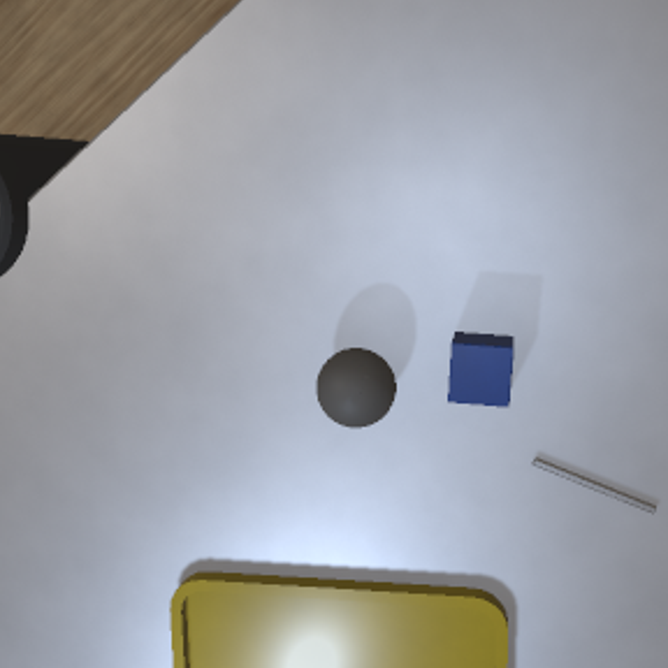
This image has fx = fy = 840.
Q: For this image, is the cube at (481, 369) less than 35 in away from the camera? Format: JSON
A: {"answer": true}
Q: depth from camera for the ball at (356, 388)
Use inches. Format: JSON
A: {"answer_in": 16.8}
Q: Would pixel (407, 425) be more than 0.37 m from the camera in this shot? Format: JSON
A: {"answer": true}
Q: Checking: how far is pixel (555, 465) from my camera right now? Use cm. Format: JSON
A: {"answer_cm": 45.5}
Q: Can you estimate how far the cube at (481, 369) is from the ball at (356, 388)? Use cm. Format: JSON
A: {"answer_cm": 6.5}
